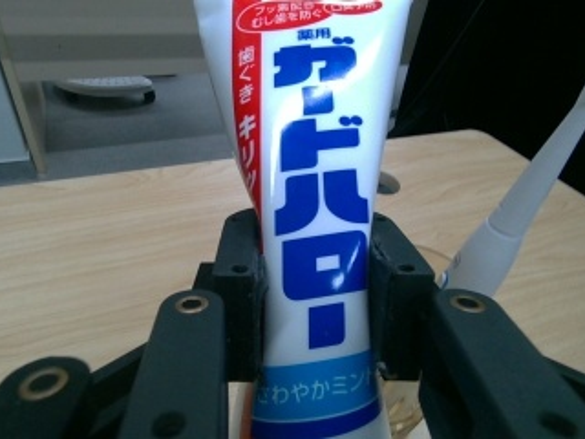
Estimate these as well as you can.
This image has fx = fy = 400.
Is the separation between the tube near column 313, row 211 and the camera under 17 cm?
yes
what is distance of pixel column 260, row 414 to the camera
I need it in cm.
approx. 8.3 cm
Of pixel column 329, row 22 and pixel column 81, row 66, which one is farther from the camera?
pixel column 81, row 66
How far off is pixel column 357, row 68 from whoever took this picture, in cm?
approx. 9.1 cm
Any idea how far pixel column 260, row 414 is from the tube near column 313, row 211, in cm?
approx. 4.5 cm
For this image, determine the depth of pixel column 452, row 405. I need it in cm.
approx. 6.8 cm
